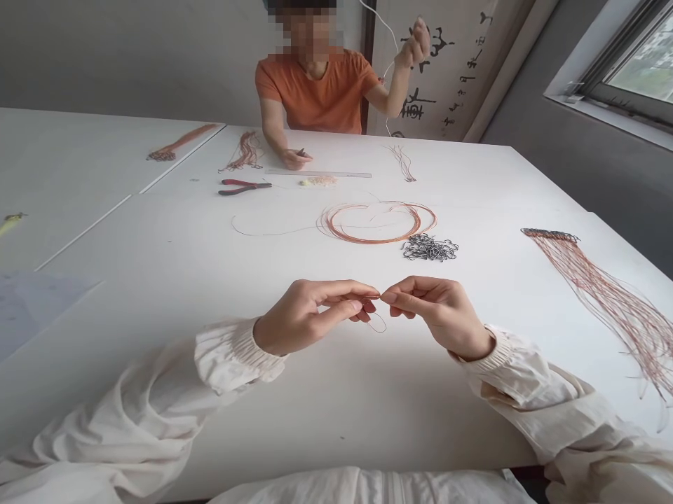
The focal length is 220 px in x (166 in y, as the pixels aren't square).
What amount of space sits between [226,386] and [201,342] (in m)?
0.053

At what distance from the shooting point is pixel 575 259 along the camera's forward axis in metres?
0.414

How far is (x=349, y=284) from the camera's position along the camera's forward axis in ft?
0.741

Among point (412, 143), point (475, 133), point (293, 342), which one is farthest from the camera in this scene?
point (475, 133)

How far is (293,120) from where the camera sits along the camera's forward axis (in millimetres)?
905

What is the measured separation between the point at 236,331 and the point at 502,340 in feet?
0.859

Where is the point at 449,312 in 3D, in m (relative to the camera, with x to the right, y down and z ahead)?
(0.107, 0.077, 0.193)

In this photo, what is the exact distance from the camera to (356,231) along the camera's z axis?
1.626 feet

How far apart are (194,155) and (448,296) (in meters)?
0.886

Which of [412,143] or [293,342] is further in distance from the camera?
[412,143]

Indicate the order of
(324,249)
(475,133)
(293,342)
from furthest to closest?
(475,133) → (324,249) → (293,342)

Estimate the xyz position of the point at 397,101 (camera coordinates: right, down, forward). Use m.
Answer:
(0.204, -0.660, 0.706)

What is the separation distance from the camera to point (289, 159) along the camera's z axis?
0.647 meters

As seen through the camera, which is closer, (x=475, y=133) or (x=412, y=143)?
(x=412, y=143)

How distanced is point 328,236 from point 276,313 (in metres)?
0.302

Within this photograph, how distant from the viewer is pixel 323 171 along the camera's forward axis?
27.23 inches

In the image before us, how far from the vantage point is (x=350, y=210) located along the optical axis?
1.791ft

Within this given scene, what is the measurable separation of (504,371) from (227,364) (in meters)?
0.250

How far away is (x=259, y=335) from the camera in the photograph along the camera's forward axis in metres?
0.216

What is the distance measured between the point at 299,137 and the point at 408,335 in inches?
38.86

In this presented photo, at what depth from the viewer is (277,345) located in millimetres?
205

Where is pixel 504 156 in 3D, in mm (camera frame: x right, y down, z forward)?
(649, -490, 748)
